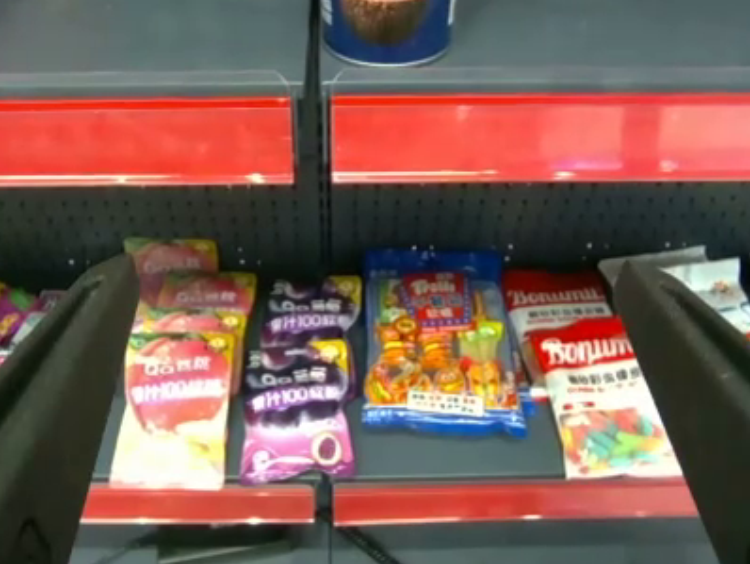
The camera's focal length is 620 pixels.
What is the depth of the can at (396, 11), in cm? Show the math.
Actual size ≈ 6.1 cm
Opposite edges: (323, 11), (453, 11)
Size in pixels = 453 - 323 = 130 px
Depth = focal length * actual size / size in pixels = 620 * 6.1 / 130 = 29.1 cm
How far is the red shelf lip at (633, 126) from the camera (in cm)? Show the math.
Actual size ≈ 4.0 cm
Opposite edges: (633, 93), (634, 180)
Size in pixels = sqrt((634 - 633)^2 + (180 - 93)^2) = 87 px
Depth = focal length * actual size / size in pixels = 620 * 4.0 / 87 = 28.5 cm
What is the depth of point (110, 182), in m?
0.30
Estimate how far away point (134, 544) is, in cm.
92.9
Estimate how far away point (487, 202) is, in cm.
70.5
